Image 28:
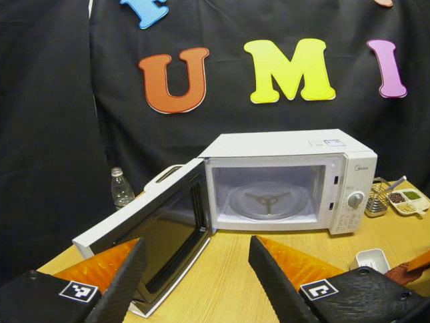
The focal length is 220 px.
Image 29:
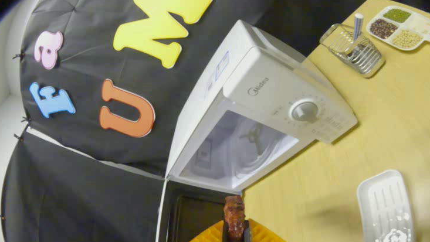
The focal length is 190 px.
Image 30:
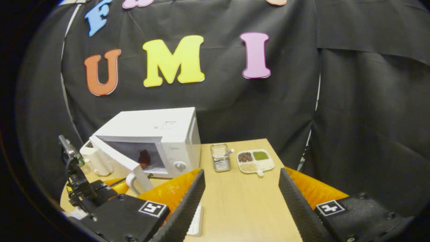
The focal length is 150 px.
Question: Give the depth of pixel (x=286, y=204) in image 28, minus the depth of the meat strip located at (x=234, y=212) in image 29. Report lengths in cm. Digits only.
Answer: 44

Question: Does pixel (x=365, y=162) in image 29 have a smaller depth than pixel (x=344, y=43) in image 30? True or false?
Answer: True

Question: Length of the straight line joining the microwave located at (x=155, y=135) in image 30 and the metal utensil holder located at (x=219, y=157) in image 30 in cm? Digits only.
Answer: 30

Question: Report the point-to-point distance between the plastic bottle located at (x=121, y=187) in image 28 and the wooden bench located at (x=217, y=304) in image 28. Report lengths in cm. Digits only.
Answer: 39

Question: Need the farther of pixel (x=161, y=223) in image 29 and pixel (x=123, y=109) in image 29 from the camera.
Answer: pixel (x=123, y=109) in image 29

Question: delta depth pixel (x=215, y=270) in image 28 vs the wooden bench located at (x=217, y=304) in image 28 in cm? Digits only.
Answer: 10

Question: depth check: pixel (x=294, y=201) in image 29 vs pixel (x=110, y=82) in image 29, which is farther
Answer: pixel (x=110, y=82) in image 29

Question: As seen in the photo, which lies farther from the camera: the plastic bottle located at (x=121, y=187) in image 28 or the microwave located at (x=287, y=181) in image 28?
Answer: microwave

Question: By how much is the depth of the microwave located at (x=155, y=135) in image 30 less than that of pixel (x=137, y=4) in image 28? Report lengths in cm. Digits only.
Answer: 21

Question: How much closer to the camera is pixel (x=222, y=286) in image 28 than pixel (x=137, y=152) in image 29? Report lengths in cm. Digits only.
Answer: 68

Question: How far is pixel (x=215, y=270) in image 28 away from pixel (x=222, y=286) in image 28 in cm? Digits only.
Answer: 5

